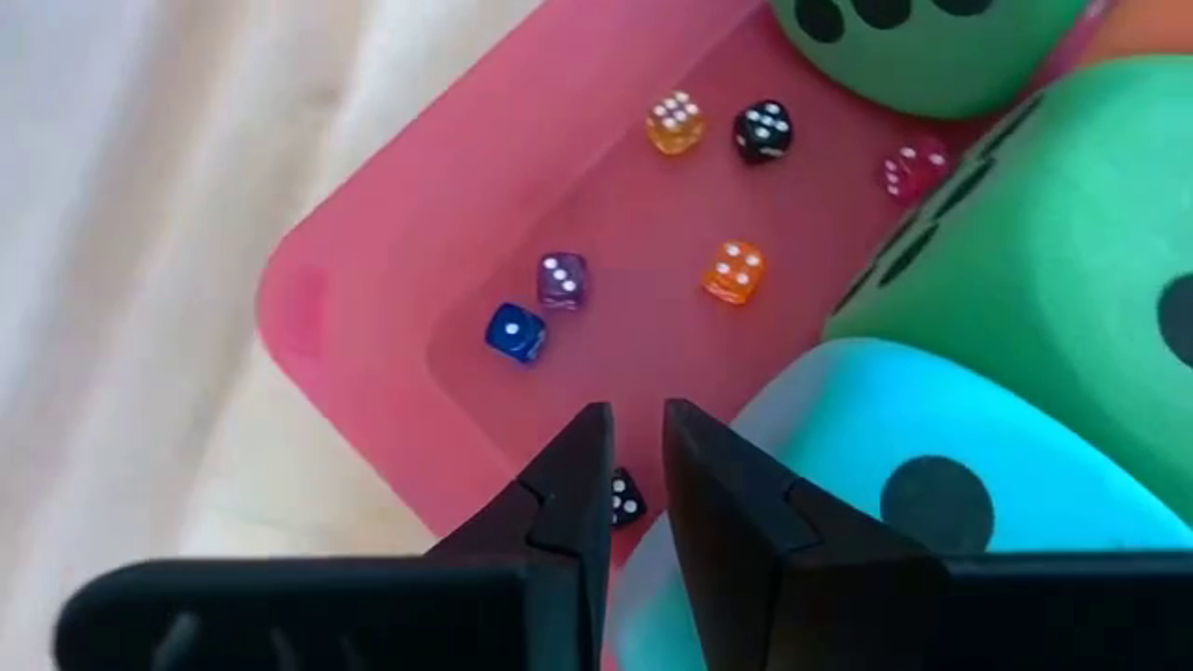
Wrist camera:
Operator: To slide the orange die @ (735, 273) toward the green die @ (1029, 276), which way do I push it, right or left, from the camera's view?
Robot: Right.
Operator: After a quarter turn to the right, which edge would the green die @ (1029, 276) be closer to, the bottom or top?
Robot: Bottom.
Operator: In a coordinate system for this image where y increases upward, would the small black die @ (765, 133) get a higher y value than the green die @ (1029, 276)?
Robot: Yes.
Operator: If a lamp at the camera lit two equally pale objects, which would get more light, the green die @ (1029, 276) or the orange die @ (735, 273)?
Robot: The green die.
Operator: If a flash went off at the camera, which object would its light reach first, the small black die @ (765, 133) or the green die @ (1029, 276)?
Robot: The green die.
